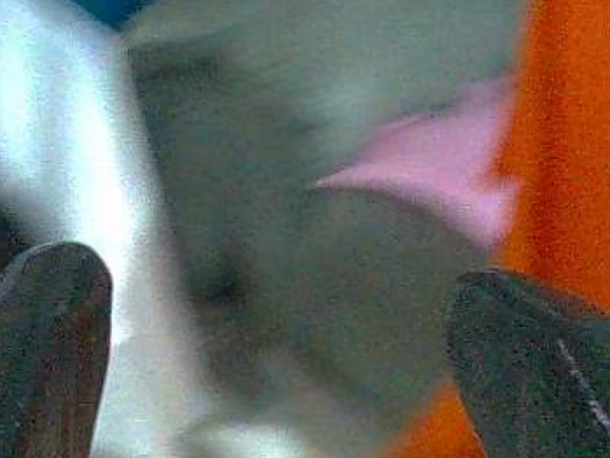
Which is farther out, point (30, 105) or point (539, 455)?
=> Point (30, 105)
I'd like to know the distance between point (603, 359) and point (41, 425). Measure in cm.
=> About 5.5cm
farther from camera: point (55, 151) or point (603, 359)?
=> Point (55, 151)
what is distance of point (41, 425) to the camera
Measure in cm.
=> About 6.4cm
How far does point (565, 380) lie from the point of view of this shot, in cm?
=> About 7.3cm
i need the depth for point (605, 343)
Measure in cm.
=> About 7.5cm
